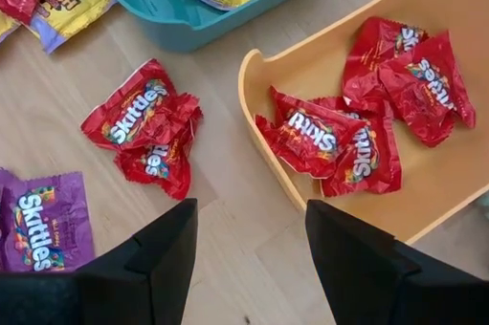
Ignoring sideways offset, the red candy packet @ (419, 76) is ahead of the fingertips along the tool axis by 15.3 centimeters.
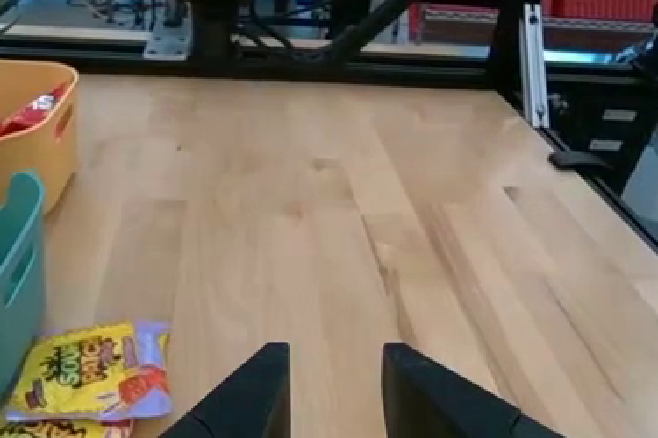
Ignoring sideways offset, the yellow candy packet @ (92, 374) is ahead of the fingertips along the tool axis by 16.3 centimeters.
